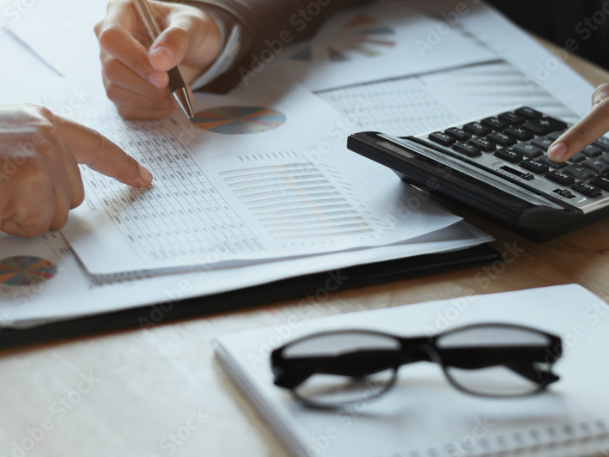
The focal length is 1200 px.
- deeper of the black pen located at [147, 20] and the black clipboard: black pen
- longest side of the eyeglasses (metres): 0.119
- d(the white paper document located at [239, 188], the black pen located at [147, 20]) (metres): 0.162
